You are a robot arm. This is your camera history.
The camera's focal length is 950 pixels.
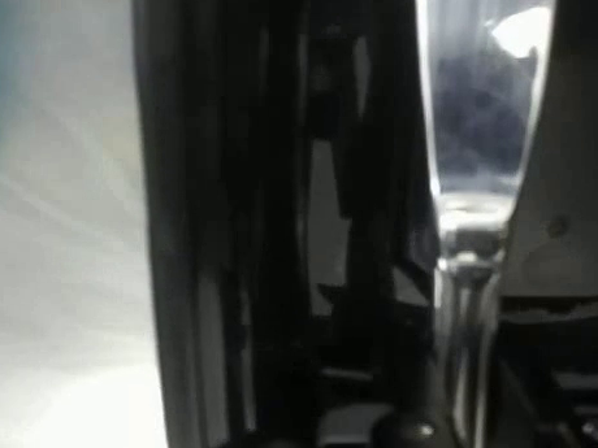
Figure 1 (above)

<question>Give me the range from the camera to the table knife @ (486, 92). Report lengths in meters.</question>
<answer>0.134m</answer>
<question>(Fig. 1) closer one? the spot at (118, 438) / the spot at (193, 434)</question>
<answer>the spot at (193, 434)</answer>
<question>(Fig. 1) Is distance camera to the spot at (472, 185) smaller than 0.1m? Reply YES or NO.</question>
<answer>NO</answer>
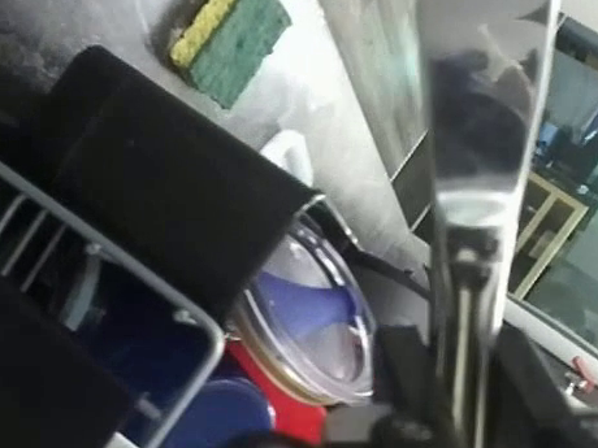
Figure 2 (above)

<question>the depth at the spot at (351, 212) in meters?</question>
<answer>1.095m</answer>
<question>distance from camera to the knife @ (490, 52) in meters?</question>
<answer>0.146m</answer>
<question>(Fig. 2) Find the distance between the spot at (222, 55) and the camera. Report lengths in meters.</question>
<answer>0.550m</answer>
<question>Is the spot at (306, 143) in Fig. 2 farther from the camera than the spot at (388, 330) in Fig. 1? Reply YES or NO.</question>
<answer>YES</answer>
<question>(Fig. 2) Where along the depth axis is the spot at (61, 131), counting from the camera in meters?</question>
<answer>0.364m</answer>
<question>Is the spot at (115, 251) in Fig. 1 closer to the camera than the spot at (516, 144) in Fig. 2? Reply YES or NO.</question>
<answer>NO</answer>
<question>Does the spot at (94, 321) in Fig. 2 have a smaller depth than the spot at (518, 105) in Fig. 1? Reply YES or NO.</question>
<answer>NO</answer>
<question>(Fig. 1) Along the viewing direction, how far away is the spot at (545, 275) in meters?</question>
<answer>0.205m</answer>
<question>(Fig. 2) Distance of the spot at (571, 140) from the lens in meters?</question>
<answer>6.130m</answer>
